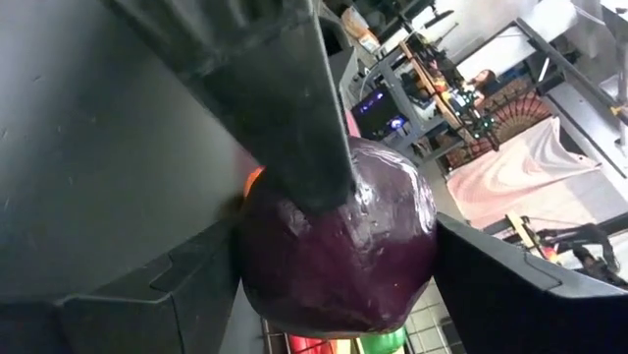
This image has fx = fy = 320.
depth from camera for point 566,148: 3.83 metres
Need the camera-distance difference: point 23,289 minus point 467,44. -4.33 metres
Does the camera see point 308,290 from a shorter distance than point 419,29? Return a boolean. True
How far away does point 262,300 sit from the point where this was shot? 0.09 metres
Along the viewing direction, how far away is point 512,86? 4.23 metres
